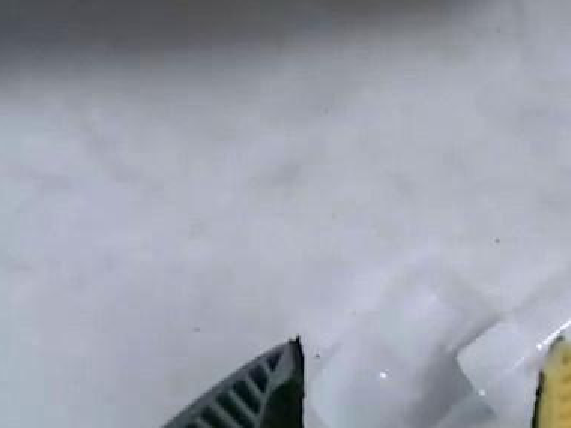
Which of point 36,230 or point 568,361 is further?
point 36,230

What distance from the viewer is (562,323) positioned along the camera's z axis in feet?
0.514

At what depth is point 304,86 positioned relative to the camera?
151 mm

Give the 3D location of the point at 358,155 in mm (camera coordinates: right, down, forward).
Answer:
(17, -13, 154)

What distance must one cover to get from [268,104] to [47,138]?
0.050m

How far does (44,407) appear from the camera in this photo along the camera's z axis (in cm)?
18.2

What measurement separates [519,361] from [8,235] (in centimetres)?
12.4

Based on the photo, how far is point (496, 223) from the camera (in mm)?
156

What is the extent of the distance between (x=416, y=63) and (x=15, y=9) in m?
0.085

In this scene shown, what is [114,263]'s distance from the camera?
168 millimetres

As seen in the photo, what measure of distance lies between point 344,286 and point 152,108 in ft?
0.197

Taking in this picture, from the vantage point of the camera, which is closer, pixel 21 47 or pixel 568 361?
pixel 568 361

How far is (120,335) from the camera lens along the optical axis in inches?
6.83

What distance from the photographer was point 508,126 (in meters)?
0.148

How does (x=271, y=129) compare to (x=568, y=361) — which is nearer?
(x=568, y=361)

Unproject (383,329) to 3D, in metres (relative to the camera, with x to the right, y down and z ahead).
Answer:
(0.024, 0.029, 0.166)

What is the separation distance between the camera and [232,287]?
0.167 metres

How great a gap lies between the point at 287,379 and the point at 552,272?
0.078 meters

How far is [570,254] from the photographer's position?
0.514 ft

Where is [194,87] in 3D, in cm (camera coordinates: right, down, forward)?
(-2.0, -2.7, 15.4)
